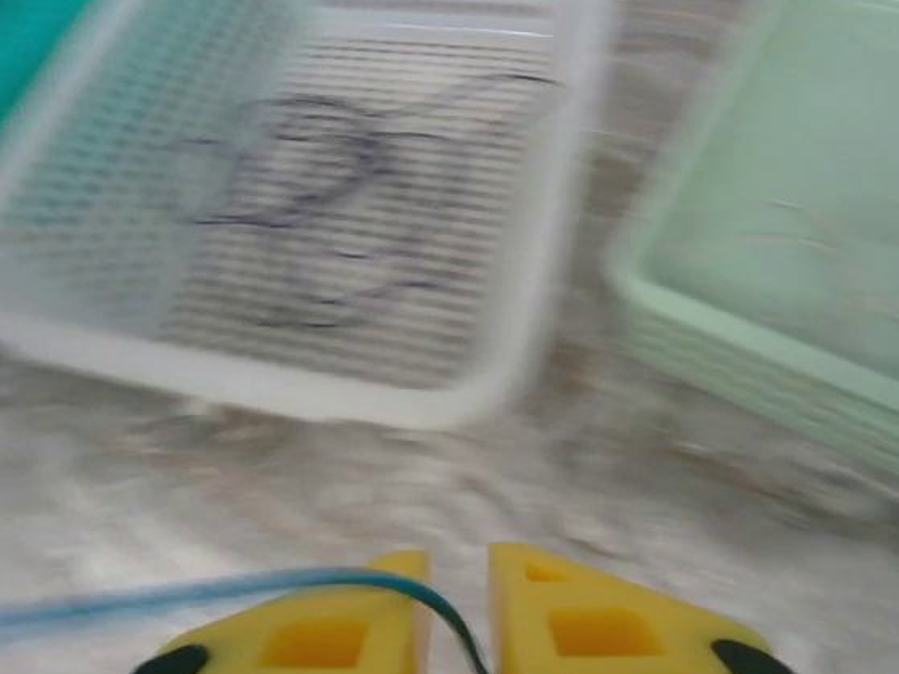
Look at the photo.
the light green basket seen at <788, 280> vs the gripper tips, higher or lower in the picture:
higher
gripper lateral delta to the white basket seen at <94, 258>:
left 7.4 inches
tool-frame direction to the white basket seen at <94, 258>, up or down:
down
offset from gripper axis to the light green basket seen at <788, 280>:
right 6.9 inches, then down 1.5 inches
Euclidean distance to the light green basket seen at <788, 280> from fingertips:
11.6 inches
